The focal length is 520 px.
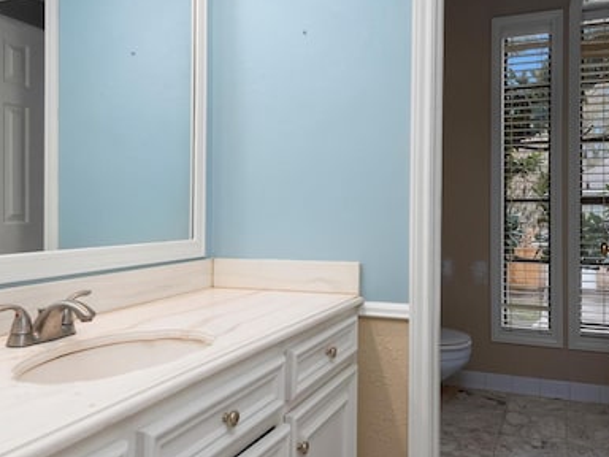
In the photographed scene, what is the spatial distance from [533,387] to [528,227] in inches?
37.1

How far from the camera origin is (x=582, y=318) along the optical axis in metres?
2.88

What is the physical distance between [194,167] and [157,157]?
154mm

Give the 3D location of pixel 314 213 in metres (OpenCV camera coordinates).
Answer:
(0.04, -0.05, 1.81)

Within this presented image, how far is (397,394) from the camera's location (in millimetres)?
1709

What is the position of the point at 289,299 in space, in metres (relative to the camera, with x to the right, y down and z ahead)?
(-0.04, 0.22, 1.67)

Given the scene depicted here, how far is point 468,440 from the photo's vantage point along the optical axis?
8.15ft

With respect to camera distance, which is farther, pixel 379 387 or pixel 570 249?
pixel 570 249

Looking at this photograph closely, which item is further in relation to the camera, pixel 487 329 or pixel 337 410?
pixel 487 329

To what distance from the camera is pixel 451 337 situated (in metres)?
2.86

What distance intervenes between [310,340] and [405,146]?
68 centimetres

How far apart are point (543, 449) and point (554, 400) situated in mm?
641

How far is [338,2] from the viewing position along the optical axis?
173cm

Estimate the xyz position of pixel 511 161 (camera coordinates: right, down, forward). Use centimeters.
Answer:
(125, -41, 303)

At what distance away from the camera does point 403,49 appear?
5.36 feet

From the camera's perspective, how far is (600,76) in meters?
2.76

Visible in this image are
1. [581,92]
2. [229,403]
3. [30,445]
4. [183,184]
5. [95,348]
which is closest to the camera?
[30,445]

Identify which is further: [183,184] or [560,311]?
[560,311]

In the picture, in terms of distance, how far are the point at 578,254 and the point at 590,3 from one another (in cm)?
144

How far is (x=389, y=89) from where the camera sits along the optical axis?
65.5 inches

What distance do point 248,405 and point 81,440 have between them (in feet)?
1.42

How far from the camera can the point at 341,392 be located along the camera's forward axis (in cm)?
162

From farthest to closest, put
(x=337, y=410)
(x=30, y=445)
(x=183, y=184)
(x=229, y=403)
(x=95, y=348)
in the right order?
1. (x=183, y=184)
2. (x=337, y=410)
3. (x=95, y=348)
4. (x=229, y=403)
5. (x=30, y=445)
